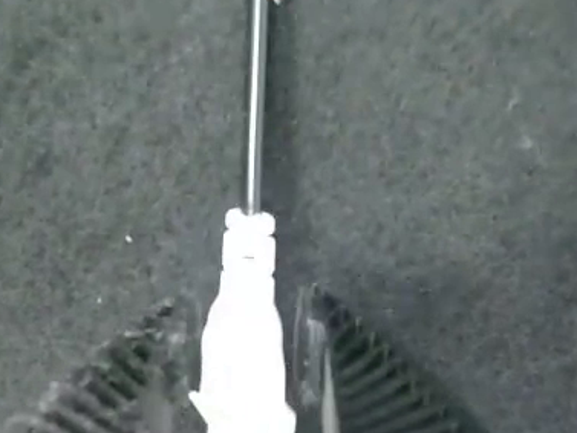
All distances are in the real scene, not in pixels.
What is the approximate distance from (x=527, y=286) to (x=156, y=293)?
2.70 inches

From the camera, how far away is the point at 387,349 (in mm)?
109

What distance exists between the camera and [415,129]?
0.121 meters

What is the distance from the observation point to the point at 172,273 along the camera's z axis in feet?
0.415

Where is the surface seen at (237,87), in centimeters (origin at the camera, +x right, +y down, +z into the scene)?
(-0.9, -2.2, 11.7)

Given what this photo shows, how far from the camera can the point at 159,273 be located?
126 mm

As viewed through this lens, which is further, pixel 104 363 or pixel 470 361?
pixel 470 361

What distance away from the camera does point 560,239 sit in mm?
128

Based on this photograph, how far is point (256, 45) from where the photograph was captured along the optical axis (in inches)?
4.48

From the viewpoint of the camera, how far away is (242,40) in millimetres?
115

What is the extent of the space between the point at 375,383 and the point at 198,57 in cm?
6.0

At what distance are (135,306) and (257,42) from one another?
53 mm

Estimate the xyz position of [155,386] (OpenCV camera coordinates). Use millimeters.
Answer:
(-20, 25, 103)

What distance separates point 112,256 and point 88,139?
0.071 feet

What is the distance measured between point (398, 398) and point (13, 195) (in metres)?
0.073

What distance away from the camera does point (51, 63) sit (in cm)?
11.4

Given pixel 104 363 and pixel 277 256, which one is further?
pixel 277 256

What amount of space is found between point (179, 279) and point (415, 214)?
44 mm

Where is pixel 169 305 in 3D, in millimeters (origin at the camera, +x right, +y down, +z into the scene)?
(-21, 15, 119)

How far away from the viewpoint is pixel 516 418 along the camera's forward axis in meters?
0.139
